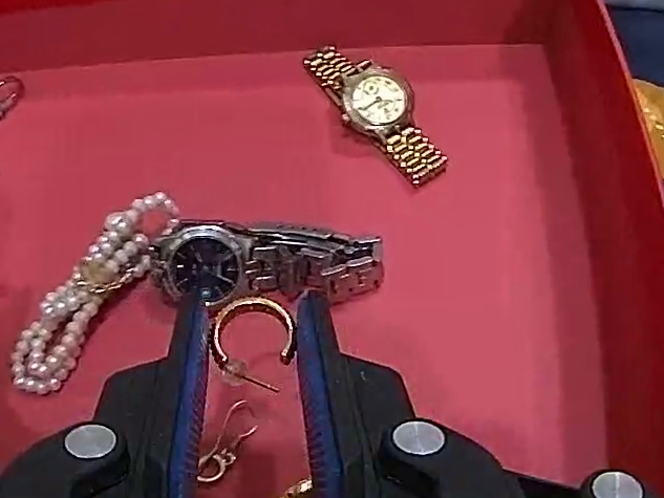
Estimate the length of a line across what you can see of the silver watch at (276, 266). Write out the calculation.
Physical size ≈ 6.0 cm
Opposite edges: (155, 262), (381, 270)
Size in pixels = √((381 - 155)² + (270 - 262)²) = 226 px
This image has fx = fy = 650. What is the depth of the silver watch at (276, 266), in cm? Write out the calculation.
Depth = focal length × physical size / size in pixels = 650 × 6.0 / 226 = 17.3 cm
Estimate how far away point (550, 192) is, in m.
0.175
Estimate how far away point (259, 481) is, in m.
0.144
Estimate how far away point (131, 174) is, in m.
0.214
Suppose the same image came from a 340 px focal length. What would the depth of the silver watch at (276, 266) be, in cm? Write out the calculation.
Depth = focal length × physical size / size in pixels = 340 × 6.0 / 226 = 9.0 cm
